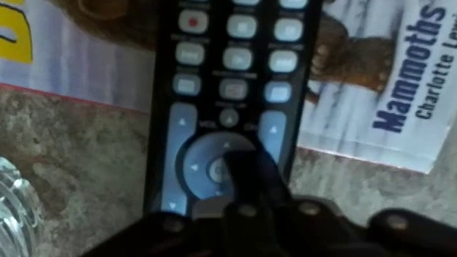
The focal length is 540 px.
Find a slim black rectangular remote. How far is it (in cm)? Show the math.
Location: (239, 40)
Endpoints: (159, 24), (315, 38)
Size in the image = √((315 − 159)² + (38 − 24)²) = 157 px
Physical size ≈ 4.7 cm
Distance = focal length × physical size / size in the image = 540 × 4.7 / 157 = 16.2 cm
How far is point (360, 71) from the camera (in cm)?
18.7
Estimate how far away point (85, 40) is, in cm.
19.2
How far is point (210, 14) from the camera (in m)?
0.162
